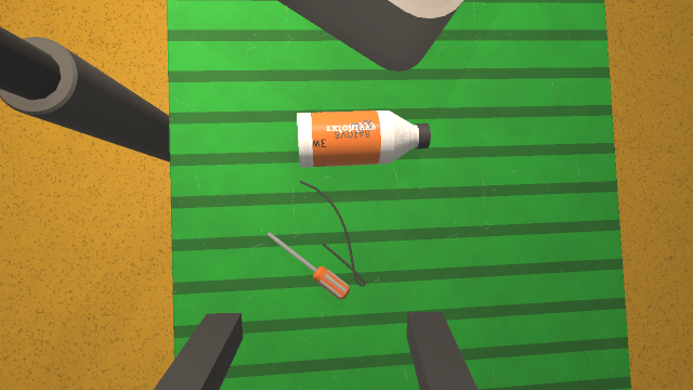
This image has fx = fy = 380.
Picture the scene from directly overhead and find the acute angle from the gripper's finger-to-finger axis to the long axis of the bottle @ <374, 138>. ~3°
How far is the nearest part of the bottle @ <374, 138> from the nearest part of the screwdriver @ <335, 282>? ~8.5 centimeters
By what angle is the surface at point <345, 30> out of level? ~90°
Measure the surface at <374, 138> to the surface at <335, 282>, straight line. ~17.3 centimeters
